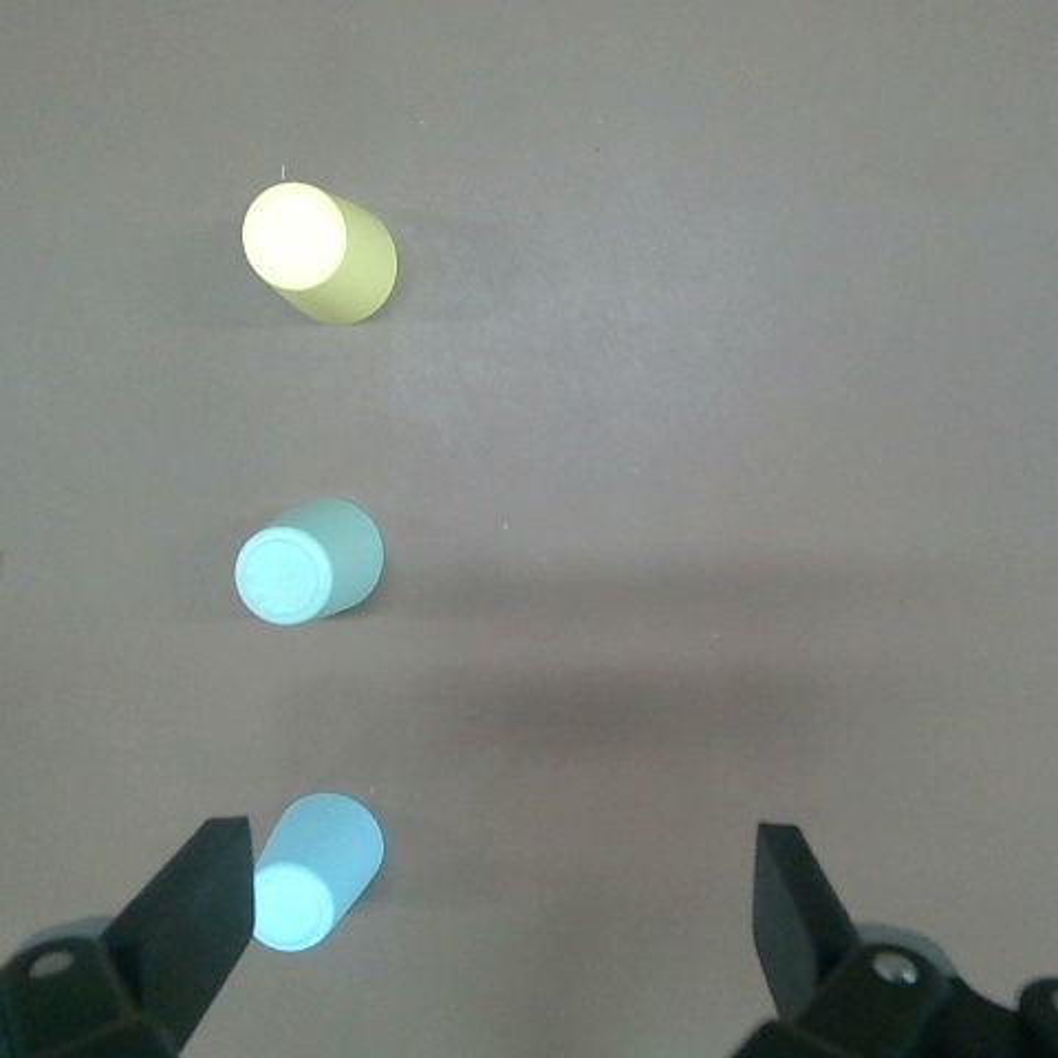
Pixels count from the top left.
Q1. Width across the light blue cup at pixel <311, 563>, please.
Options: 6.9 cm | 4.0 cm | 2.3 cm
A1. 6.9 cm

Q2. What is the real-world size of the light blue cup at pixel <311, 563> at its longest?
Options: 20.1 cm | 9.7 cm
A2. 9.7 cm

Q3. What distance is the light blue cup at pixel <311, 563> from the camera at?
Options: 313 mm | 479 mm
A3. 479 mm

